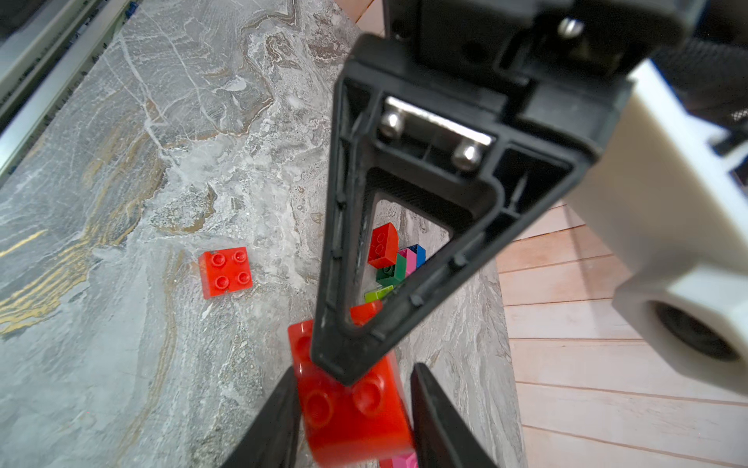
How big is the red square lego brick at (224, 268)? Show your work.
Actual size ≈ 3.1 cm
Edge pixels: (221, 250), (228, 292)
Apparent size = sqrt((228 - 221)^2 + (292 - 250)^2) = 43 px
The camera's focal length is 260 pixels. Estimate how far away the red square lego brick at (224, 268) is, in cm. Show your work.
Distance from the camera = focal length * actual size / apparent size = 260 * 3.1 / 43 = 18.7 cm
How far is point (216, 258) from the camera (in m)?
0.199
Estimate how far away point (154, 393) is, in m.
0.169
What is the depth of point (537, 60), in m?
0.061
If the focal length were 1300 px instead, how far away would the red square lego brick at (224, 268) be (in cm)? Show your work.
Distance from the camera = focal length * actual size / apparent size = 1300 * 3.1 / 43 = 93.7 cm
